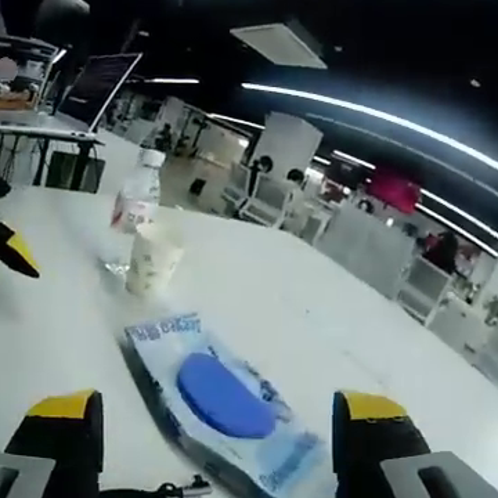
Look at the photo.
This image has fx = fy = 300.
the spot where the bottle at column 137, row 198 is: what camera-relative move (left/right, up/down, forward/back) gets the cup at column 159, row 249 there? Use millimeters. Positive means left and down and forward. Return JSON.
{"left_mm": 35, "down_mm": -68, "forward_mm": 23}
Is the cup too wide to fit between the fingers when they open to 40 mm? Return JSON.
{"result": true}
